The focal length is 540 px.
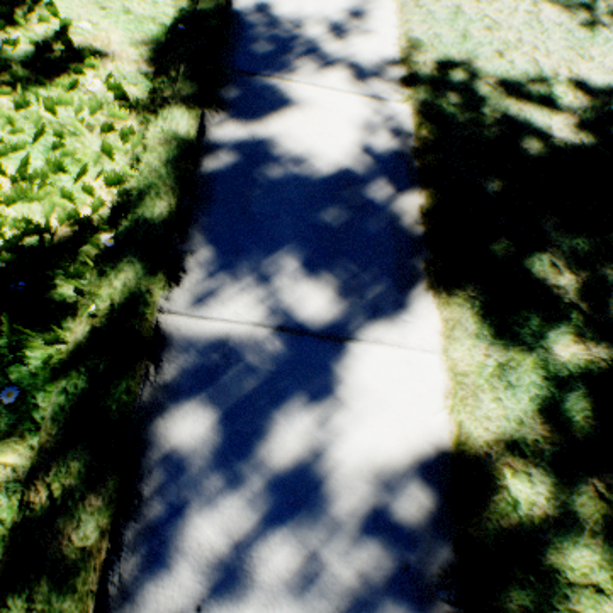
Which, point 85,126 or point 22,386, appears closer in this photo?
point 22,386

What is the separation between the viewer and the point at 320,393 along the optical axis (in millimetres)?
2090

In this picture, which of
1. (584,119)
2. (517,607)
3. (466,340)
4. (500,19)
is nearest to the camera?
(517,607)

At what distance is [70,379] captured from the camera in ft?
6.31

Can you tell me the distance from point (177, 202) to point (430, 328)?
4.15 feet

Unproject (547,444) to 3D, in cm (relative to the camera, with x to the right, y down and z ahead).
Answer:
(92, 54, 220)

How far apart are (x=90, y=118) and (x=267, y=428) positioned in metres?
2.00

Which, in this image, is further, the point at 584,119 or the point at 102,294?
the point at 584,119

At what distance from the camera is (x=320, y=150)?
2.99m

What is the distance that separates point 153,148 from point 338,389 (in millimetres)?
1544

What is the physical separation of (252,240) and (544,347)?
1.36 meters

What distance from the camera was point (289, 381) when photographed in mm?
2087

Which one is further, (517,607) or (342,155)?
(342,155)

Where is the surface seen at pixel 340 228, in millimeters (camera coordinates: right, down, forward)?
(146, -360, 2667)

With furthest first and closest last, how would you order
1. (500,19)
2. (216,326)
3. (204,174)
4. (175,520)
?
1. (500,19)
2. (204,174)
3. (216,326)
4. (175,520)

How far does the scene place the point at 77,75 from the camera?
3.06 meters

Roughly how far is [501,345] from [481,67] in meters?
2.26

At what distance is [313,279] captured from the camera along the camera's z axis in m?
2.43

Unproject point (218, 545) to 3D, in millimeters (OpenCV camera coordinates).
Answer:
(-283, 766, 1651)

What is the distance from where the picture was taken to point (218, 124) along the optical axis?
2.93 m

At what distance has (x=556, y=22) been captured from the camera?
4.54 meters

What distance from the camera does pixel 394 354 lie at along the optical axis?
7.52 feet

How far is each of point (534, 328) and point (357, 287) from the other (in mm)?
804
